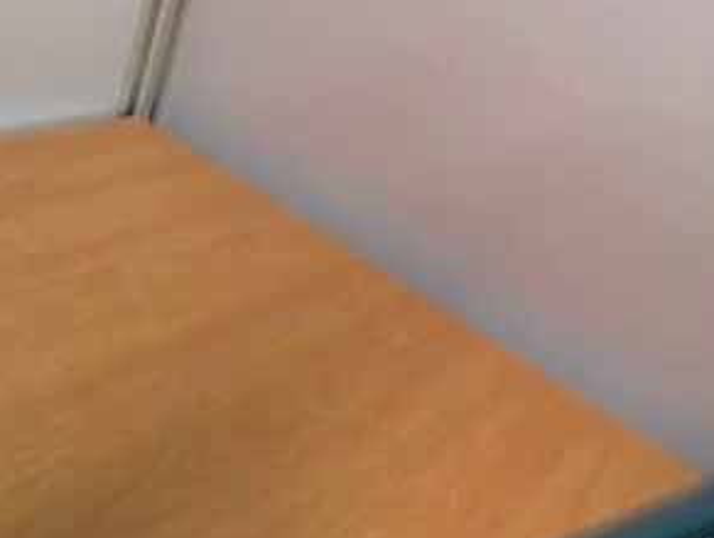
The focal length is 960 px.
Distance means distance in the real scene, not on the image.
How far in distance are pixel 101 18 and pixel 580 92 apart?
435 mm

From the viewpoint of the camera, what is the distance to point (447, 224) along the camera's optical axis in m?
0.85

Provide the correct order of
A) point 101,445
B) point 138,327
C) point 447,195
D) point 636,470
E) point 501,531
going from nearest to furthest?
1. point 101,445
2. point 501,531
3. point 138,327
4. point 636,470
5. point 447,195

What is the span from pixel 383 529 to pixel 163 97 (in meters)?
0.56

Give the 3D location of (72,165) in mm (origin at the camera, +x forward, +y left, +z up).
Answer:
(835, 228, 82)

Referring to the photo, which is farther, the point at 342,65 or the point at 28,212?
the point at 342,65

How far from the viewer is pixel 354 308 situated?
0.79 meters

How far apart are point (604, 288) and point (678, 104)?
161 millimetres

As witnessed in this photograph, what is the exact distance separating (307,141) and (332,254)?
0.12 meters

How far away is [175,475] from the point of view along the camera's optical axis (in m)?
0.56

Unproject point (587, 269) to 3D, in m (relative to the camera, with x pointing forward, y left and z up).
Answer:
(0.791, -0.194, 0.000)

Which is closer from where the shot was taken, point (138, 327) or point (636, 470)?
point (138, 327)

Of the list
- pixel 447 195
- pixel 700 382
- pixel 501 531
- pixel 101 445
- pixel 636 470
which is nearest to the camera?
pixel 101 445

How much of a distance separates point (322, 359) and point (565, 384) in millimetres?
238

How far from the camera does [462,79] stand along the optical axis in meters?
0.82

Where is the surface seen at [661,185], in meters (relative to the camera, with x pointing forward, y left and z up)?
(0.745, -0.242, 0.067)

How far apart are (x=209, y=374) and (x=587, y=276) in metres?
0.33

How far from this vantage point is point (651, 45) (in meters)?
0.73

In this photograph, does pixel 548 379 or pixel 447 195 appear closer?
pixel 548 379

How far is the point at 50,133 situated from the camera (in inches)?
34.20

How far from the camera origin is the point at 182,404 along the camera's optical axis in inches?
24.31

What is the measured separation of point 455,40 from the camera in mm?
811

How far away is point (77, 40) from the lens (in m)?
0.90
